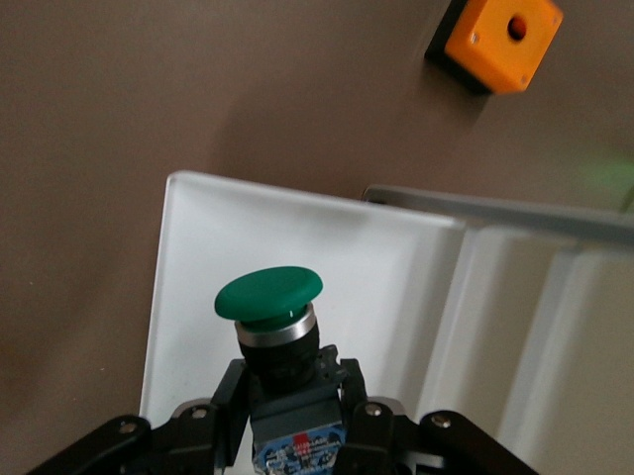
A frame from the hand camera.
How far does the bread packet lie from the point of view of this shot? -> I can't answer that: there isn't a bread packet in the photo.
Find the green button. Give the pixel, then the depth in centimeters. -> (269, 298), 12.7 cm
